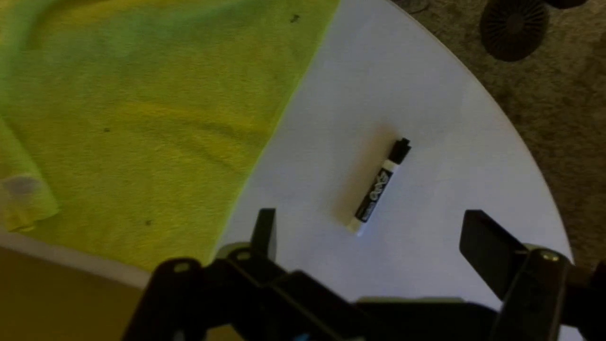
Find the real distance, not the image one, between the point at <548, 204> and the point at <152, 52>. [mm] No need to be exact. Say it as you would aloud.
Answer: four hundred eighty millimetres
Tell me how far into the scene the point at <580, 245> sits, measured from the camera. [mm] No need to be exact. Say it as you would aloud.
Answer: one thousand two hundred eighty-one millimetres
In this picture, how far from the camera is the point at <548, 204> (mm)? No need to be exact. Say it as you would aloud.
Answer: four hundred twenty-four millimetres
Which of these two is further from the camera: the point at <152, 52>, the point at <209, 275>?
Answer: the point at <152, 52>
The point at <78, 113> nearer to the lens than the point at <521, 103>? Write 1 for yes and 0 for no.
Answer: 1
